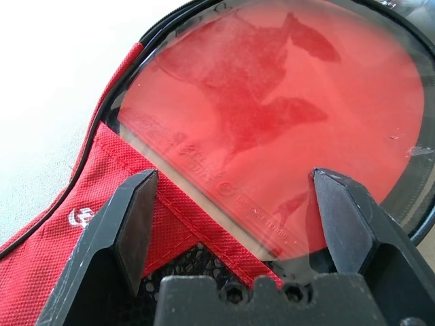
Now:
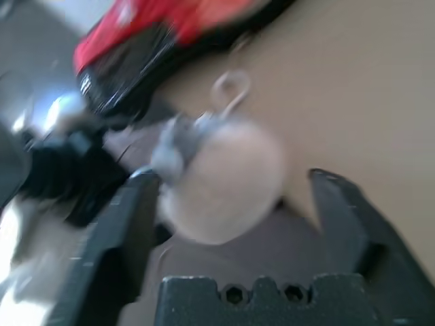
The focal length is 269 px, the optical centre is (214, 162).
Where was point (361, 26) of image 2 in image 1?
out of view
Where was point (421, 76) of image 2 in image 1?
out of view
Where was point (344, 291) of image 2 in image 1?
on the gripper
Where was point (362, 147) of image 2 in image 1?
out of view
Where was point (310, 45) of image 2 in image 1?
out of view
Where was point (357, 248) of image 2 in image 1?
on the gripper
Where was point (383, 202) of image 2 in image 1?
out of view
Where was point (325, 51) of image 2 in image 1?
out of view
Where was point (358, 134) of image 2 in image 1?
out of view
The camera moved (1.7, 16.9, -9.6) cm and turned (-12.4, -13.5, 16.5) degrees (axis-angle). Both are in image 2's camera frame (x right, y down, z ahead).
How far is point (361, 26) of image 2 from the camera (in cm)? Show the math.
In image 1: out of view, so can't triangulate
Depth by eye ≈ 17.6 cm
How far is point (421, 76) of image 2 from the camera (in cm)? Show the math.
In image 1: out of view, so can't triangulate
Depth by eye ≈ 15.8 cm
